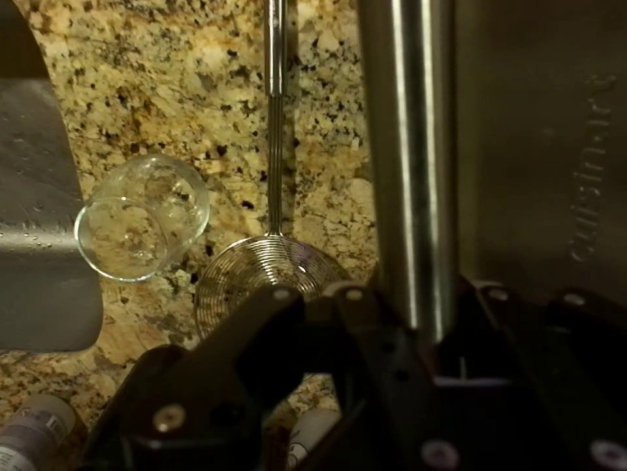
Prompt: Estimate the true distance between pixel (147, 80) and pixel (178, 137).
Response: 5.1 centimetres

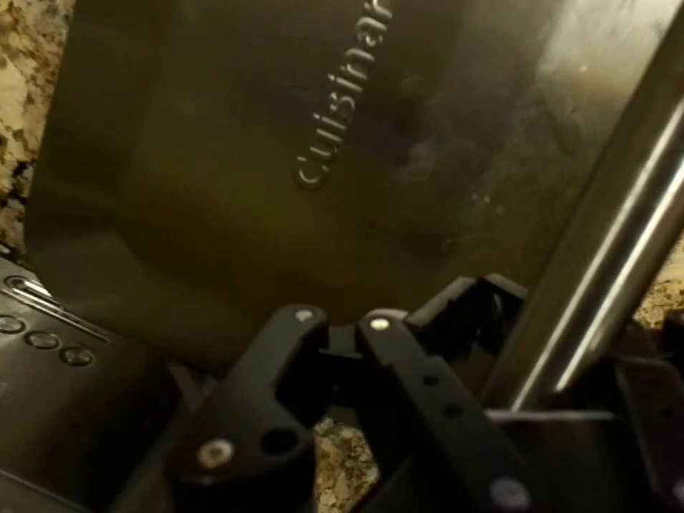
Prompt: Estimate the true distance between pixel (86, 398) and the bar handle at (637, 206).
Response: 32.5 centimetres

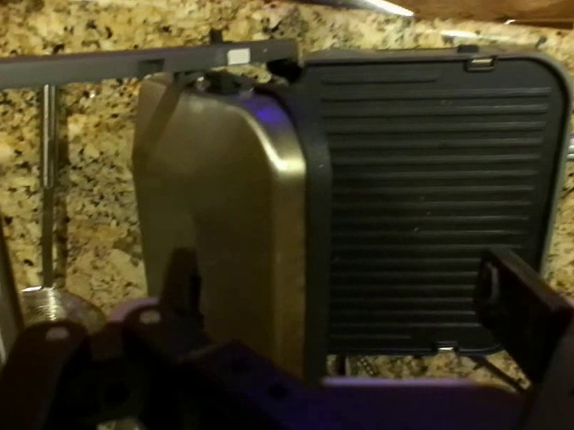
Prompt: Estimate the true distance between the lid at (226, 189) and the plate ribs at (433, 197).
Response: 25.9 centimetres

